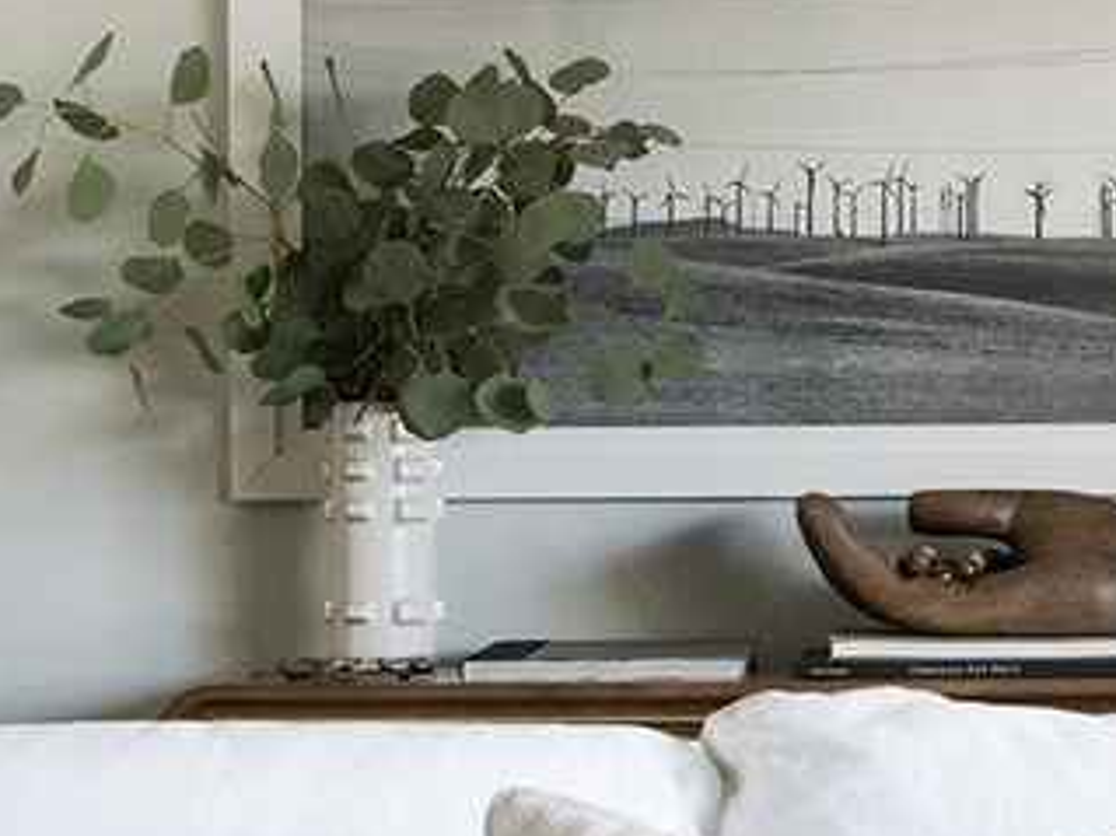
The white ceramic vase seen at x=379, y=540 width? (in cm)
Maybe 9.4 cm.
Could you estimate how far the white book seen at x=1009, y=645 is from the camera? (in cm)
Depth: 391.0 cm.
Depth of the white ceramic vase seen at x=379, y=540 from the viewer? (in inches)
That's 156.5 in.
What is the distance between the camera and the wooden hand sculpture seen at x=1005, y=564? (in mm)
It's 4004 mm away.
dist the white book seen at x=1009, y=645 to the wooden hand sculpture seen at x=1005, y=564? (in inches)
I'd say 4.7 in.
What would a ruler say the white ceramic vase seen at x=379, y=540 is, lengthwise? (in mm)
It's 215 mm long.
